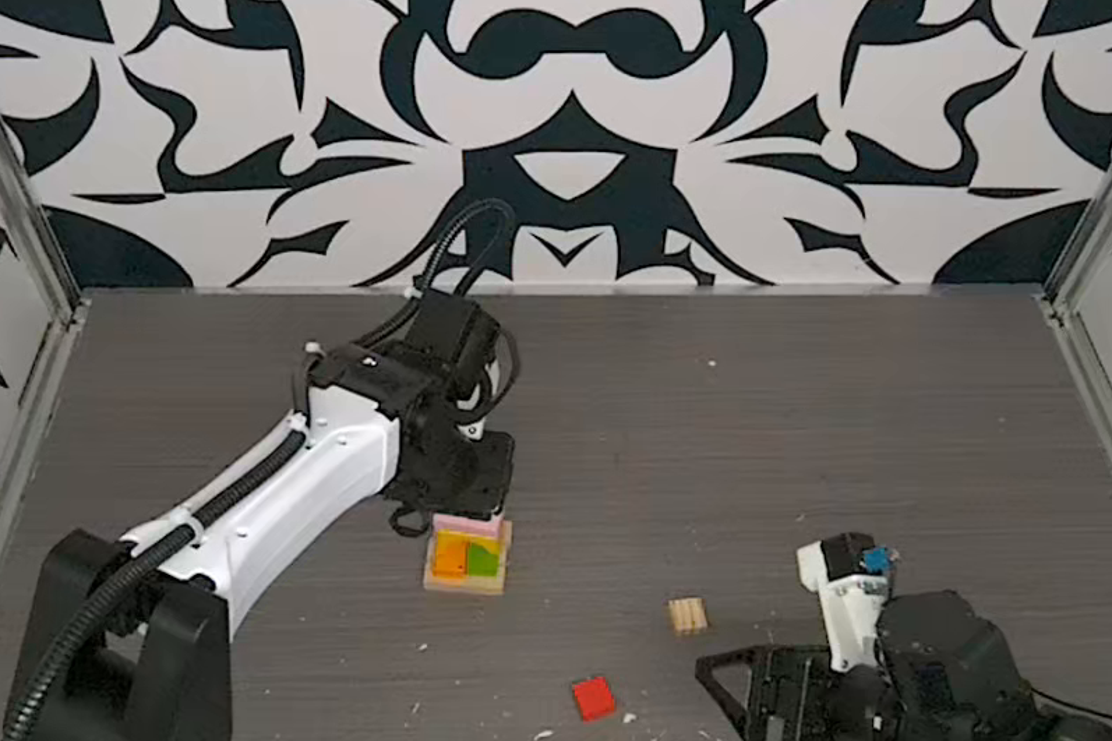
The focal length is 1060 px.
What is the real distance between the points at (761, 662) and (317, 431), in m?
0.33
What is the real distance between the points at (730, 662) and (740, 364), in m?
0.53
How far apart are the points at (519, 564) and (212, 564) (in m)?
0.51
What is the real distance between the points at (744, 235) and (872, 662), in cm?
61.8
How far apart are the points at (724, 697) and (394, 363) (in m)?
0.33
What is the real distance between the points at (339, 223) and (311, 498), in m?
0.68
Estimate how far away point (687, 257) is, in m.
1.25
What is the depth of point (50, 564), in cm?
49.8
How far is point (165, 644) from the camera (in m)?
0.48
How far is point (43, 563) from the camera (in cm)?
49.9
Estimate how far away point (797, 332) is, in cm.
124.7
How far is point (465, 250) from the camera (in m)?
1.24
